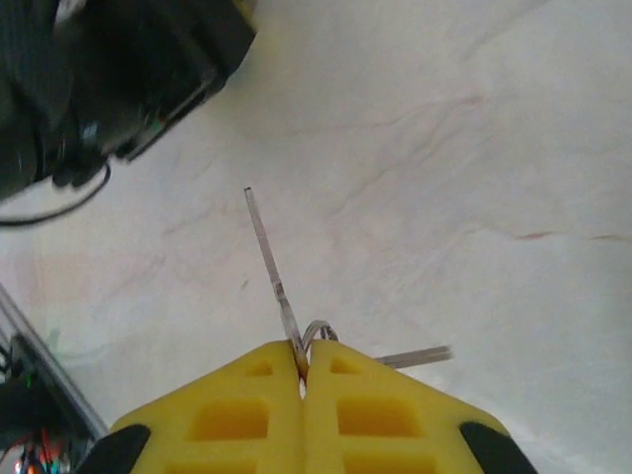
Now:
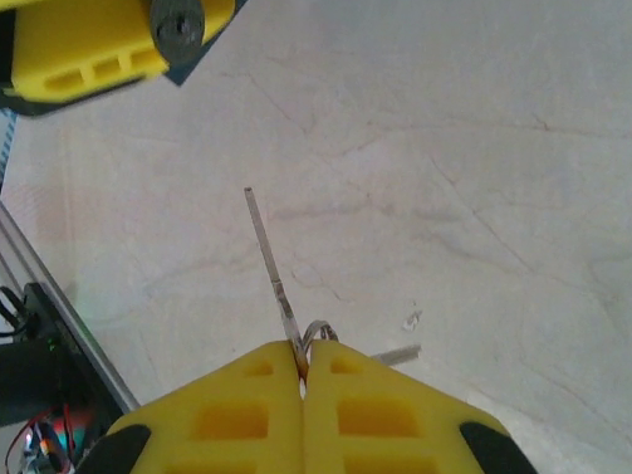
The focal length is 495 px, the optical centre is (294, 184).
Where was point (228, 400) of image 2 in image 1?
on the gripper
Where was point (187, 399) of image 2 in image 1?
on the gripper
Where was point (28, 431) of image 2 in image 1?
[17, 460]
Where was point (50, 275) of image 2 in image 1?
[32, 326]
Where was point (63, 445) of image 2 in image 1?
[45, 466]
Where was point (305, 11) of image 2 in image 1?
hidden
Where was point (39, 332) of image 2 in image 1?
[21, 372]
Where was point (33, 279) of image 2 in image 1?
[17, 331]
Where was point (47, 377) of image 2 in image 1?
[27, 407]
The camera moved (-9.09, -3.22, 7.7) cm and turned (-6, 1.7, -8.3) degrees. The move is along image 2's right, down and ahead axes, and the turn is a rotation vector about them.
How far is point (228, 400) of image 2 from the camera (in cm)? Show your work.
Match in image 1: it moves with the camera, so can't triangulate
Depth by eye ≈ 7.1 cm
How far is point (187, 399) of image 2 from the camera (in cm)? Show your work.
Match in image 1: it moves with the camera, so can't triangulate
Depth by eye ≈ 7.0 cm
